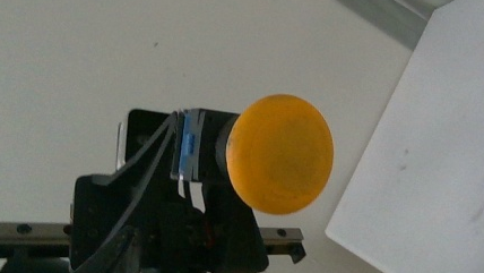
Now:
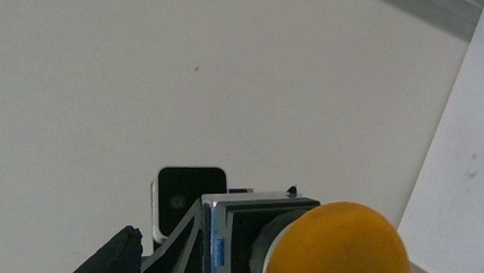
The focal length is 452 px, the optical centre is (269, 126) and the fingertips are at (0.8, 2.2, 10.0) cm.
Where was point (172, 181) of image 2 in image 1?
[140, 122]
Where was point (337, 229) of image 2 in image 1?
[284, 109]
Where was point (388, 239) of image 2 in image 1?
[319, 126]
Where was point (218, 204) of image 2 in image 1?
[192, 110]
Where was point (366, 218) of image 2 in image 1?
[306, 105]
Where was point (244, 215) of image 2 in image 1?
[213, 114]
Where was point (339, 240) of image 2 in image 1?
[285, 117]
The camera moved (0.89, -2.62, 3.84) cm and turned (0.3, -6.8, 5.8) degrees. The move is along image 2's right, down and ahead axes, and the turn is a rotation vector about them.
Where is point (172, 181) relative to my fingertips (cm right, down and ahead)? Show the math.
Match in image 1: (140, 122)
Lens distortion: small
With the camera's turn undone = (140, 122) rotated by (-0.3, 6.8, -5.8) degrees = (197, 134)
Parallax in y = 134 - 181 = -47 px
Pixels from centre = 134 - 126 = 8 px
Depth = (focal length * move down - pixels from centre * move ahead) / parallax = (452 * (-2.62) - 8 * 3.84) / (-47) = (-1184.24 - 30.72) / (-47) = -1214.96 / (-47) = 25.9 cm
Right of the camera = (x - centre x) * depth / focal length = (172 - 269) * 25.9 / 452 = -5.6 cm
Down from the camera = (y - centre y) * depth / focal length = (181 - 126) * 25.9 / 452 = 3.2 cm
From the fingertips = (right, down, depth) - fingertips = (-5.6, 3.2, 25.9) - (0.8, 2.2, 10.0) = (-6.4, 1.0, 15.9) cm
Is that point where the fingertips would close? no
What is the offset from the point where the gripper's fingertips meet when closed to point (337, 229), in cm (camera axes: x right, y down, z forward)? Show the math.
Match in image 1: (284, 109)
Lens distortion: small
With the camera's turn undone = (284, 109) rotated by (-0.3, 6.8, -5.8) degrees = (336, 107)
Parallax in y = 107 - 229 = -122 px
Pixels from centre = 107 - 126 = -19 px
Depth = (focal length * move down - pixels from centre * move ahead) / parallax = (452 * (-2.62) - (-19) * 3.84) / (-122) = (-1184.24 - (-72.96)) / (-122) = -1111.28 / (-122) = 9.1 cm
Right of the camera = (x - centre x) * depth / focal length = (337 - 269) * 9.1 / 452 = 1.4 cm
Down from the camera = (y - centre y) * depth / focal length = (229 - 126) * 9.1 / 452 = 2.1 cm
From the fingertips = (right, down, depth) - fingertips = (1.4, 2.1, 9.1) - (0.8, 2.2, 10.0) = (0.6, -0.1, -0.9) cm
Is that point where the fingertips would close? yes
